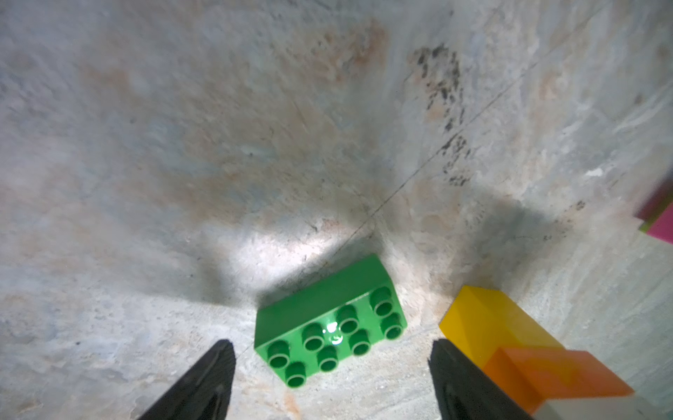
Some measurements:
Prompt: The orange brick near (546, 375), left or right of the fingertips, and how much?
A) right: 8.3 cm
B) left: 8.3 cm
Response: A)

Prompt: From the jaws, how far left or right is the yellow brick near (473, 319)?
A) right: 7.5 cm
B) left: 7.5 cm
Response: A)

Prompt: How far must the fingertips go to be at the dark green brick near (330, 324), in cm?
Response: 0.9 cm

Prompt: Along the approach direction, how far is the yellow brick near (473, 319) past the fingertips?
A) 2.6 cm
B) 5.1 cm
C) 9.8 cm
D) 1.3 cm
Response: A)

